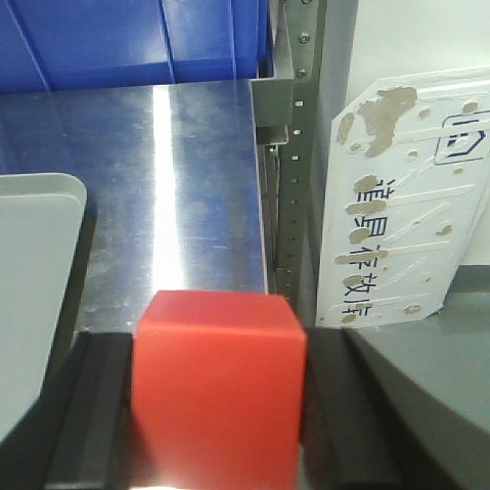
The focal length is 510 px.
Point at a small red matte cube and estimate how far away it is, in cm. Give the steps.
Location: (217, 372)
Opposite edges: (131, 388), (302, 393)
Size in the image = sqrt((302 - 131)**2 + (393 - 388)**2) = 171 px
True size ~ 3.2 cm
Distance from the camera = focal length * true size / size in the image = 510 * 3.2 / 171 = 9.5 cm
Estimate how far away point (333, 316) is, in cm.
119.1
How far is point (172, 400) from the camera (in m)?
0.09
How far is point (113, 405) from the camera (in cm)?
8.6
